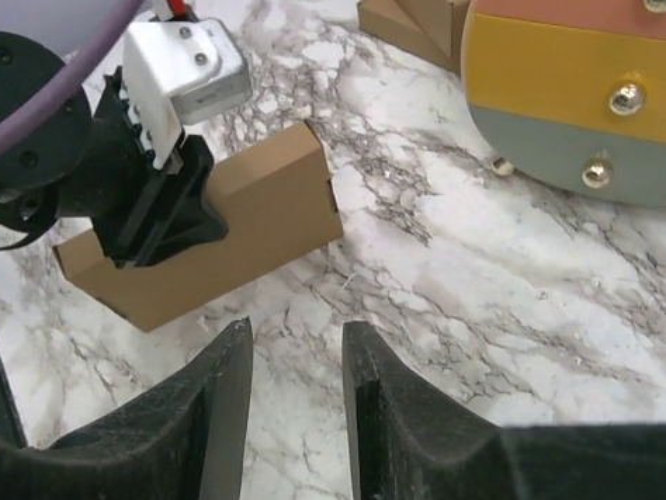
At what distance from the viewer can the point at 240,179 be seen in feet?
1.28

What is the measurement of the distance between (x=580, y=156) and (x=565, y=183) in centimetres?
3.8

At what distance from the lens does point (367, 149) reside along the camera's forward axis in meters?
0.56

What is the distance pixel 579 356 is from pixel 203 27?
34.4cm

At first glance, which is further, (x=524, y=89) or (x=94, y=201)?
(x=524, y=89)

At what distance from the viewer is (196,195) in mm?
335

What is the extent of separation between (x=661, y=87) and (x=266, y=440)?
366 millimetres

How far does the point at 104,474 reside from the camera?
46 millimetres

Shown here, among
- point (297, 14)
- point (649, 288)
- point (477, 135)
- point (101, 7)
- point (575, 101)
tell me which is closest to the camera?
point (575, 101)

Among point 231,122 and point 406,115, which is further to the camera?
point 231,122

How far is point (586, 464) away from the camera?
0.03 metres

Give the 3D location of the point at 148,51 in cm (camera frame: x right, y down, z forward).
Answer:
(-8.8, -9.5, 26.3)

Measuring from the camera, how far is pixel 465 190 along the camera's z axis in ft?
1.68

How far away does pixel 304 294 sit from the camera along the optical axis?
483 millimetres

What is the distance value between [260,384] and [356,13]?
469mm

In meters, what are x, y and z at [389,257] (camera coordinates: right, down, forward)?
(0.050, 0.007, 0.489)

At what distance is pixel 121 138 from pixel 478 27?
246 mm

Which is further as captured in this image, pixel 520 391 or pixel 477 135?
pixel 477 135

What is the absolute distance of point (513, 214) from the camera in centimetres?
49.0

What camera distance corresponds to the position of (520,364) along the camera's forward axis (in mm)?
420

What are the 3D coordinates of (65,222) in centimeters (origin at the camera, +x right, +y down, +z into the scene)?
(-28.4, -2.9, 57.9)

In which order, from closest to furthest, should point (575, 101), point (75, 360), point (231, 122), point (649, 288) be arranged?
point (575, 101), point (649, 288), point (75, 360), point (231, 122)
